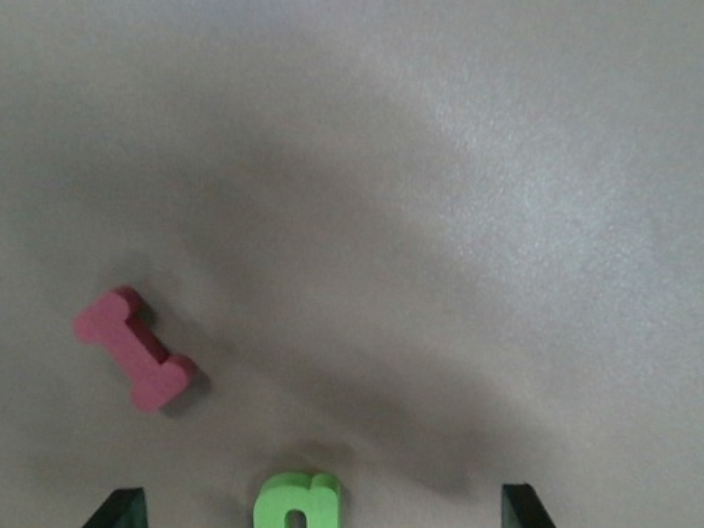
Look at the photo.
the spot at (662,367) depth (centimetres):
15.9
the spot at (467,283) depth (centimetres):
15.8
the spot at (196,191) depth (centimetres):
15.8
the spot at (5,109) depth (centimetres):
15.7
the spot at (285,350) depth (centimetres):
16.3
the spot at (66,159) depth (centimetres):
15.8
